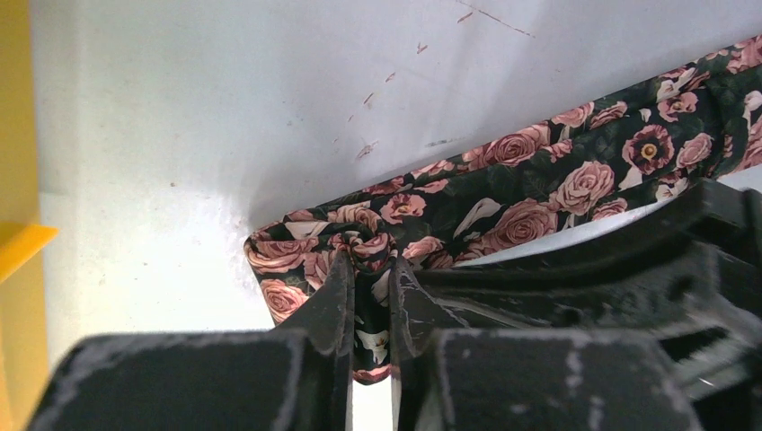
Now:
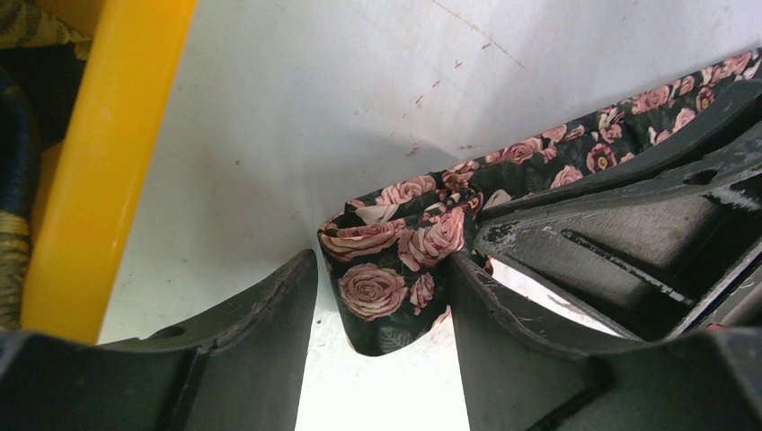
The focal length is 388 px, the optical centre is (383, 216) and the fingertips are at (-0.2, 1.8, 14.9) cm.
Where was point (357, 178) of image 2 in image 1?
[299, 187]
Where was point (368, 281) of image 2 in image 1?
[277, 294]
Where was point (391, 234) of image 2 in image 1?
[296, 256]
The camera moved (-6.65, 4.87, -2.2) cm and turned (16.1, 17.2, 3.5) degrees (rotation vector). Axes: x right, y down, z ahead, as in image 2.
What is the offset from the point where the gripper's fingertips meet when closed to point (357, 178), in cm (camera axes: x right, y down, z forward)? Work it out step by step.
Match in image 1: (299, 187)
Lens distortion: small
Without the rotation = (299, 187) rotated by (-16.1, -17.2, -3.5) degrees = (162, 311)
Disparity in x = 162 − 357 = -195 px
Pixels from centre = 162 − 383 = -221 px
Depth = (focal length × move right − pixels from centre × move ahead) ÷ disparity = (388 × (-6.65) − (-221) × (-2.2)) ÷ (-195) = (-2580.2 − 486.2) ÷ (-195) = -3066.4 ÷ (-195) = 15.7 cm
Right of the camera = (x − centre x) × depth ÷ focal length = (357 − 383) × 15.7 ÷ 388 = -1.1 cm
Down from the camera = (y − centre y) × depth ÷ focal length = (178 − 216) × 15.7 ÷ 388 = -1.5 cm
Offset = (right, down, depth) − fingertips = (-1.1, -1.5, 15.7) − (-0.2, 1.8, 14.9) = (-0.9, -3.3, 0.8) cm
Between the fingers? no
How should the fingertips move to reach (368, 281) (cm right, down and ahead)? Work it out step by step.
Match in image 1: (277, 294)
Lens distortion: small
Without the rotation = (277, 294) rotated by (-16.1, -17.2, -3.5) degrees = (123, 454)
Disparity in x = 123 − 368 = -245 px
Pixels from centre = 123 − 383 = -260 px
Depth = (focal length × move right − pixels from centre × move ahead) ÷ disparity = (388 × (-6.65) − (-260) × (-2.2)) ÷ (-245) = (-2580.2 − 572) ÷ (-245) = -3152.2 ÷ (-245) = 12.9 cm
Right of the camera = (x − centre x) × depth ÷ focal length = (368 − 383) × 12.9 ÷ 388 = -0.5 cm
Down from the camera = (y − centre y) × depth ÷ focal length = (281 − 216) × 12.9 ÷ 388 = 2.2 cm
Offset = (right, down, depth) − fingertips = (-0.5, 2.2, 12.9) − (-0.2, 1.8, 14.9) = (-0.3, 0.4, -2.0) cm
Between the fingers? maybe
